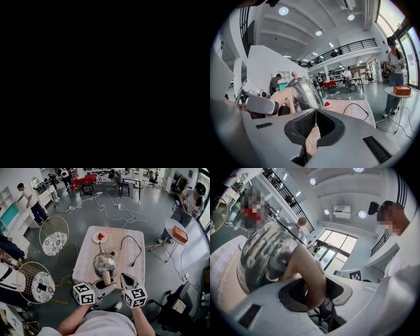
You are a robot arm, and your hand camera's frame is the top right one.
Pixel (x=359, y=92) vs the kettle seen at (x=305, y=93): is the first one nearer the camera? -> no
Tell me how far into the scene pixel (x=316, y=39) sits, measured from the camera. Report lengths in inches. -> 155.9
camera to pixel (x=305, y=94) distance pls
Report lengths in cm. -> 13.3
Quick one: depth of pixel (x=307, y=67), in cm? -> 598.5
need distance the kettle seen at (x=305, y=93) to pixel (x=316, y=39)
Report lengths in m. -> 5.908
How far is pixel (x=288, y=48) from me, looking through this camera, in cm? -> 419.9
